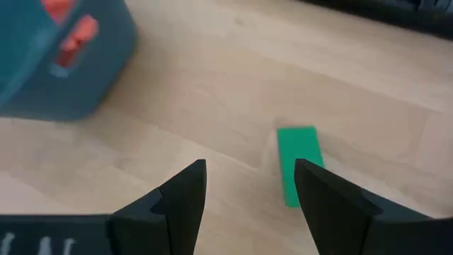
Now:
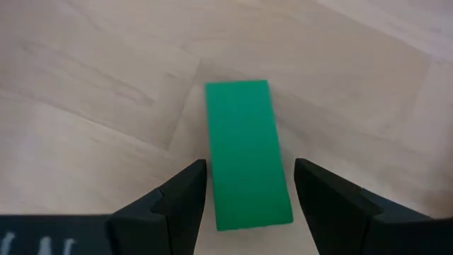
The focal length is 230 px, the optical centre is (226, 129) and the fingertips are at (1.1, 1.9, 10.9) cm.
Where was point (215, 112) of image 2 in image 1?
[285, 144]
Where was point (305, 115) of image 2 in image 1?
[344, 148]
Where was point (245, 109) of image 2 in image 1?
[303, 142]
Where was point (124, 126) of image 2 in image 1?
[232, 153]
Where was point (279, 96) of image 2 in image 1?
[324, 136]
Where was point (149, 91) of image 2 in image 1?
[246, 134]
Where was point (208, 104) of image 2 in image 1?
[279, 141]
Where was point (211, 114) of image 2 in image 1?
[283, 145]
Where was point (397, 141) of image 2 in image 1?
[412, 165]
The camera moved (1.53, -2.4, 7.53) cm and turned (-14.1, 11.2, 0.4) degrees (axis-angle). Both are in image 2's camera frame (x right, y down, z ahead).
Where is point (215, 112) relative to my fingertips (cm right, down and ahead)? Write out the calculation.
Same point in image 1: (285, 144)
Lens distortion: small
Corrected for the turn = (285, 144) rotated by (14.1, -11.2, -0.4) degrees = (239, 87)
Parallax in y = 87 - 112 = -25 px
Pixels from centre = 87 - 129 = -42 px
Depth = (focal length * move down - pixels from centre * move ahead) / parallax = (230 * (-2.4) - (-42) * 7.53) / (-25) = (-552 - (-316.26)) / (-25) = -235.74 / (-25) = 9.4 cm
Right of the camera = (x - centre x) * depth / focal length = (215 - 226) * 9.4 / 230 = -0.4 cm
Down from the camera = (y - centre y) * depth / focal length = (112 - 129) * 9.4 / 230 = -0.7 cm
From the fingertips = (right, down, depth) - fingertips = (-0.4, -0.7, 9.4) - (1.1, 1.9, 10.9) = (-1.5, -2.6, -1.5) cm
Would the fingertips close on that exact spot? no
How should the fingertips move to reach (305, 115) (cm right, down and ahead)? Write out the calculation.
Same point in image 1: (344, 148)
Lens distortion: small
Corrected for the turn = (344, 148) rotated by (14.1, -11.2, -0.4) degrees = (292, 91)
Parallax in y = 91 - 115 = -24 px
Pixels from centre = 91 - 129 = -38 px
Depth = (focal length * move down - pixels from centre * move ahead) / parallax = (230 * (-2.4) - (-38) * 7.53) / (-24) = (-552 - (-286.14)) / (-24) = -265.86 / (-24) = 11.1 cm
Right of the camera = (x - centre x) * depth / focal length = (305 - 226) * 11.1 / 230 = 3.8 cm
Down from the camera = (y - centre y) * depth / focal length = (115 - 129) * 11.1 / 230 = -0.7 cm
From the fingertips = (right, down, depth) - fingertips = (3.8, -0.7, 11.1) - (1.1, 1.9, 10.9) = (2.7, -2.6, 0.2) cm
Would the fingertips close on that exact spot? no
